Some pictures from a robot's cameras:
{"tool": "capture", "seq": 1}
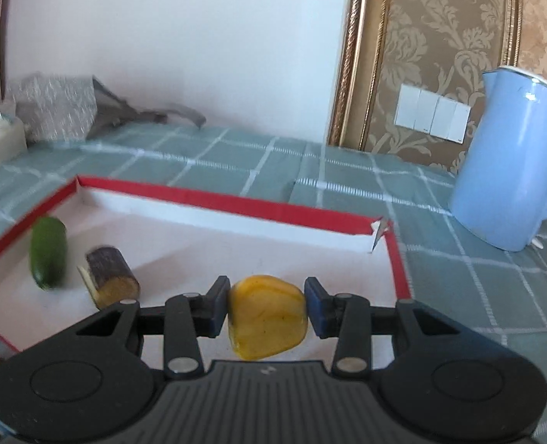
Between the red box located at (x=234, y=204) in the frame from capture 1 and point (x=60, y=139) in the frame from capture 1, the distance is 40.9 centimeters.
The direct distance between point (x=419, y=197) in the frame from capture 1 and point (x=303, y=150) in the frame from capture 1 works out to 20.8 centimeters.
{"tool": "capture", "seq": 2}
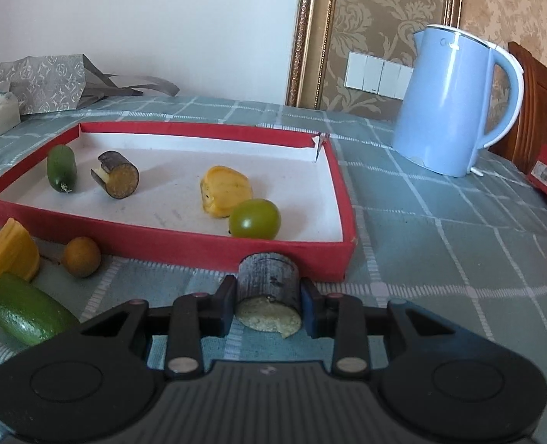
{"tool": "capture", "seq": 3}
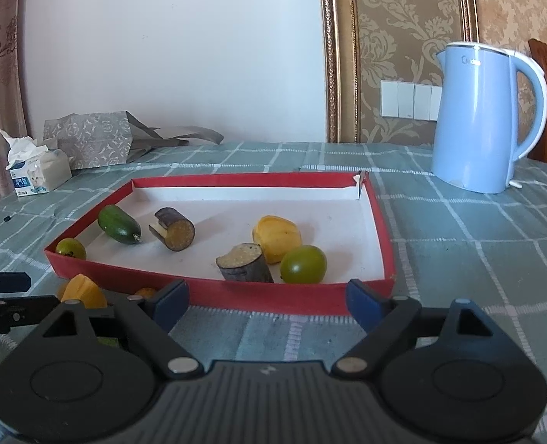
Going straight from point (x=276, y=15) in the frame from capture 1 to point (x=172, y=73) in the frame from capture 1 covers 29.9 centimeters.
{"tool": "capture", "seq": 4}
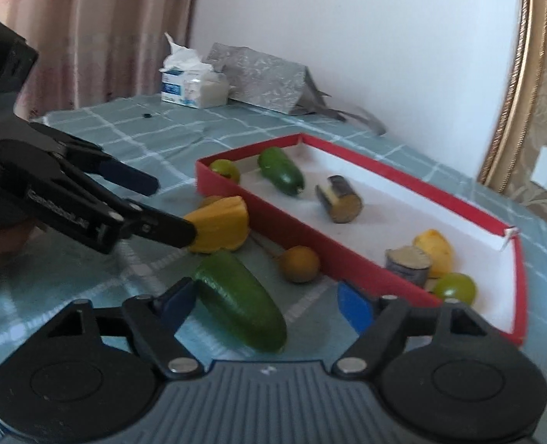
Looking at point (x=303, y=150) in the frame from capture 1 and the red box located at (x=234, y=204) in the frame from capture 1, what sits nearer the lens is the red box located at (x=234, y=204) in the frame from capture 1.
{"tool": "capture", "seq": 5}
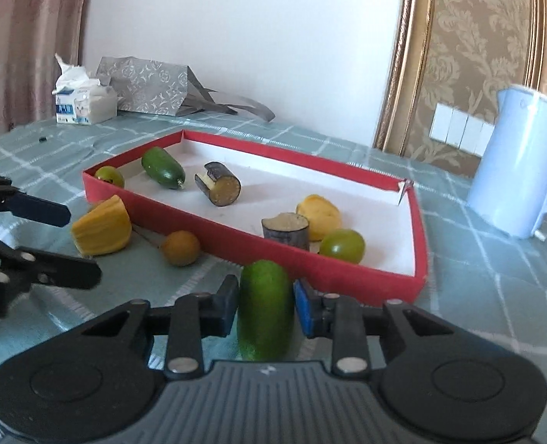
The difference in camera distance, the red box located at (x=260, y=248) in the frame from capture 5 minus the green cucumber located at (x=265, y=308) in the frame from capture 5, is 7.8 centimeters.
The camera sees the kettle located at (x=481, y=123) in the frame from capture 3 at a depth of 33.1 centimeters.
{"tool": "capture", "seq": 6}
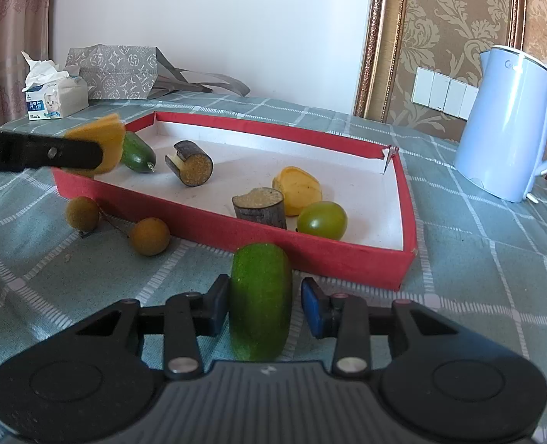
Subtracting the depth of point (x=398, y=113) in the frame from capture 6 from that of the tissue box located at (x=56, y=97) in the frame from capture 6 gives -20.2 centimeters.
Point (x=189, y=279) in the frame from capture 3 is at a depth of 18.8 centimeters.
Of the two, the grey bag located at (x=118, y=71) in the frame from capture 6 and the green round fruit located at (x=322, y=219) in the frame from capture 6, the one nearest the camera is the green round fruit.
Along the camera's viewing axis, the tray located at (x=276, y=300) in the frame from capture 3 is 18.7 centimeters out.
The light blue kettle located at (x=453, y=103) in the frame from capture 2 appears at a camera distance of 34.3 centimeters.
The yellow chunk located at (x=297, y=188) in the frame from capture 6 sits 23.4 centimeters from the camera.
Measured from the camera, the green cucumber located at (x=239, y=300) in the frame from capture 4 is 12.1 centimeters away.
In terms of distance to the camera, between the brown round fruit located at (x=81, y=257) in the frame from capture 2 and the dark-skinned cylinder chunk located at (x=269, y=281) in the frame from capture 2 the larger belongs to the brown round fruit.
